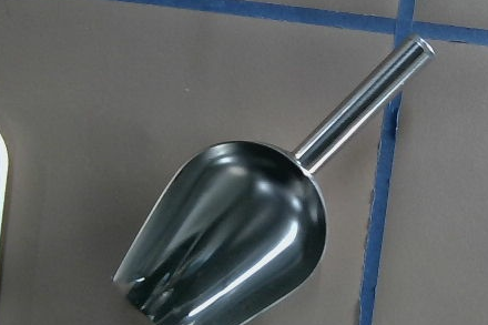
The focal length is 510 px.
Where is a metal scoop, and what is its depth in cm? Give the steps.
Position in the image: (231, 237)
Edges: (149, 317), (425, 42)
Apparent size = sqrt((425 - 149)**2 + (317 - 42)**2) = 390 px
True size ~ 23.4 cm
Depth = focal length * true size / apparent size = 510 * 23.4 / 390 = 30.6 cm
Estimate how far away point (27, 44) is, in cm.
33.4
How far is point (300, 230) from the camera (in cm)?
30.3
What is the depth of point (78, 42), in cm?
33.3
